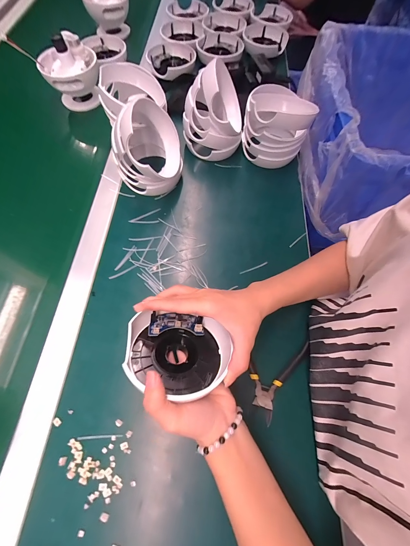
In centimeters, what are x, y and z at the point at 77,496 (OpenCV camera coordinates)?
(-14.1, 24.8, 26.1)

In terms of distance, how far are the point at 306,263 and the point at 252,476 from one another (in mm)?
253

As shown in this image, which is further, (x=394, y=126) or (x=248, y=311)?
(x=394, y=126)

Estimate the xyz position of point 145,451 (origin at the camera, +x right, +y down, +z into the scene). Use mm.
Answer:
(-71, 214, 281)

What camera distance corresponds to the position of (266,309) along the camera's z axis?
0.274m

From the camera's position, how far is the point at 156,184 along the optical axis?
0.406 metres

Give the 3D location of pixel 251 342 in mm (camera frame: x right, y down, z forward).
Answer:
(49, 74, 248)

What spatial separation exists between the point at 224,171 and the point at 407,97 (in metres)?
0.597

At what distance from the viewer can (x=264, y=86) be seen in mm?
428

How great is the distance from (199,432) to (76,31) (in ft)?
3.369

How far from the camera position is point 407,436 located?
6.73 inches

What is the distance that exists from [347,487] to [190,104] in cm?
55.8

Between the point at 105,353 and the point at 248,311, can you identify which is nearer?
the point at 248,311

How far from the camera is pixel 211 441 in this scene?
0.691 ft

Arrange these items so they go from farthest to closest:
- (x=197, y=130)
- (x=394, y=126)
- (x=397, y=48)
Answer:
(x=394, y=126), (x=397, y=48), (x=197, y=130)

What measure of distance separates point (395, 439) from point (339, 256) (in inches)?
8.55

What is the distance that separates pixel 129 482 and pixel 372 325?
1.031 feet

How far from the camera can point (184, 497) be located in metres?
0.268

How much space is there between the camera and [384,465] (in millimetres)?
177

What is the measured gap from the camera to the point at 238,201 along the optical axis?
434 millimetres

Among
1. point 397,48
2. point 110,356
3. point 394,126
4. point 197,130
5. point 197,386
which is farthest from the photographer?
point 394,126

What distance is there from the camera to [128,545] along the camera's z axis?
0.814 ft

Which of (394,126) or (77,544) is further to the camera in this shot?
(394,126)
